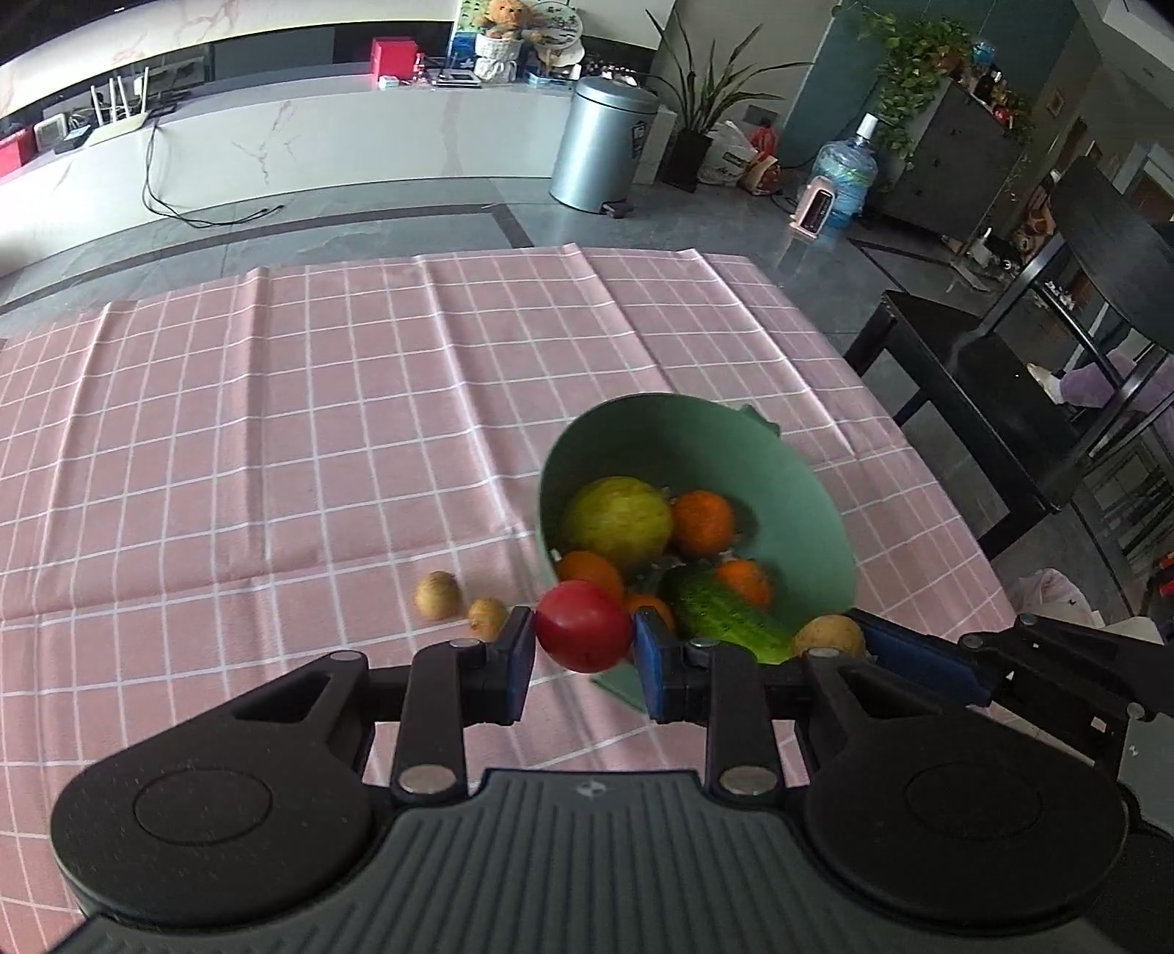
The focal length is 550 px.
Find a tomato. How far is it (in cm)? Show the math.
Location: (580, 627)
Opposite edges: (552, 658), (612, 597)
Size in the image = √((612 − 552)² + (658 − 597)²) = 86 px
True size ≈ 2.3 cm
Distance = focal length × true size ÷ size in the image = 550 × 2.3 ÷ 86 = 14.7 cm
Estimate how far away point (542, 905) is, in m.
0.04
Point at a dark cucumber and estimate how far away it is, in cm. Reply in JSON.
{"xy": [706, 607], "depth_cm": 27.8}
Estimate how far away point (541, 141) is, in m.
1.49
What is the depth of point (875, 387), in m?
1.36
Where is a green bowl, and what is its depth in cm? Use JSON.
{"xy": [674, 442], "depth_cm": 36.9}
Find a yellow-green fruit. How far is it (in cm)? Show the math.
Location: (617, 518)
Opposite edges: (571, 502), (668, 541)
Size in the image = √((668 − 571)² + (541 − 502)²) = 105 px
True size ≈ 6.1 cm
Distance = focal length × true size ÷ size in the image = 550 × 6.1 ÷ 105 = 32.0 cm
